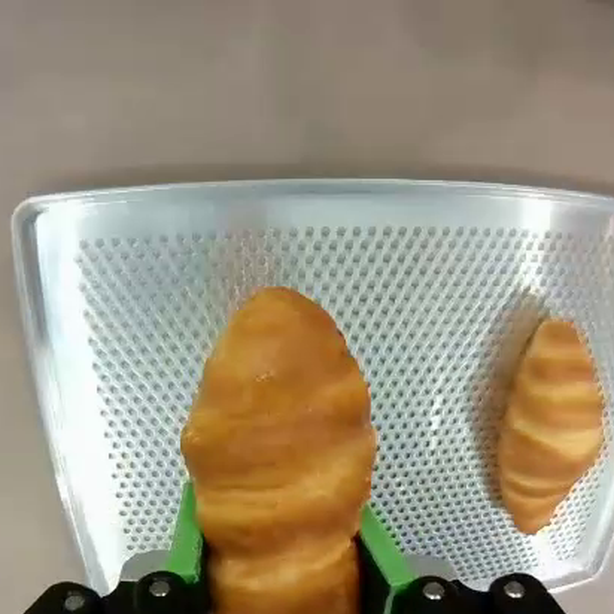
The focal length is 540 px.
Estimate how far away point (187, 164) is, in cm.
25.0
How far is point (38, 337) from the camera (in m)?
0.267
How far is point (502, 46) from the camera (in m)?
0.237
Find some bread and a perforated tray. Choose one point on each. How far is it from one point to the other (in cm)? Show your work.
Bread: at (277, 443), depth ~ 11.1 cm
Perforated tray: at (435, 274), depth ~ 28.3 cm
Gap in the image plane ~ 10.9 cm
Depth gap = 28.3 - 11.1 = 17.2 cm
Total distance = sqrt(gap in the image plane**2 + depth gap**2) = sqrt(10.9**2 + 17.2**2) = 20.4 cm
